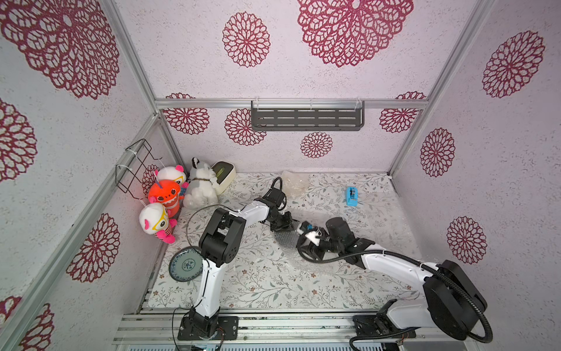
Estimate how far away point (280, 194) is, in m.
0.871
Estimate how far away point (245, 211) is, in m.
0.652
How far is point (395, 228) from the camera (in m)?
1.014
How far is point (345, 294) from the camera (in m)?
0.830
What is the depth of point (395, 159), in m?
1.204
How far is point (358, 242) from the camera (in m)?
0.660
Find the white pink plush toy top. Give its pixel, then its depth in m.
(177, 173), 0.960 m
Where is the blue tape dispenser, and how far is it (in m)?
(352, 193), 1.104 m
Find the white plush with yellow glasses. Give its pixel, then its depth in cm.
(154, 219), 81.9 cm
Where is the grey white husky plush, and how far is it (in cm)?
(201, 192), 100.3 cm
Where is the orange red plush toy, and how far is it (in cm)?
(165, 192), 90.7 cm
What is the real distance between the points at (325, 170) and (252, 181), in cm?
43.6
